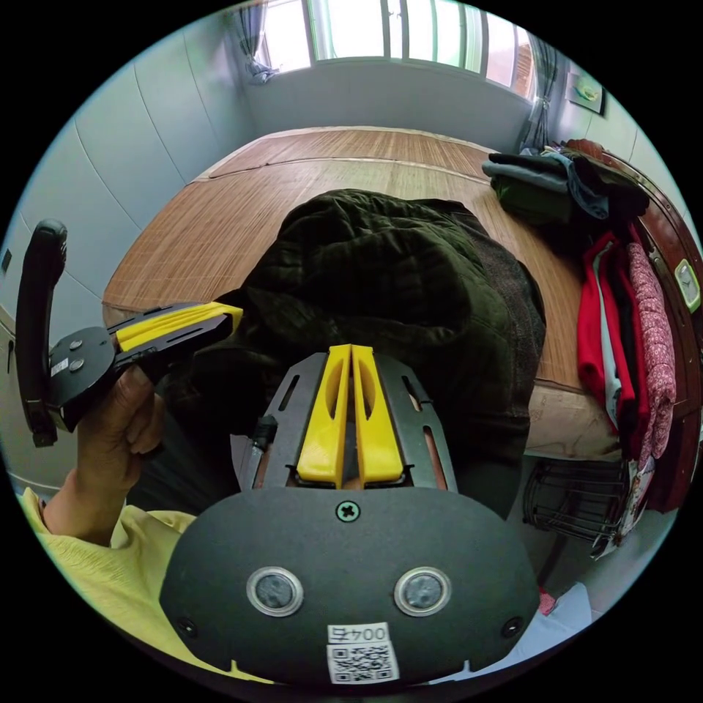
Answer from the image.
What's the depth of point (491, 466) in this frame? 181 millimeters, roughly.
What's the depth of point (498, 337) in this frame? 177 millimeters, roughly.
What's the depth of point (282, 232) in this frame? 296 millimeters, roughly.
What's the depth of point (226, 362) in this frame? 219 millimeters, roughly.
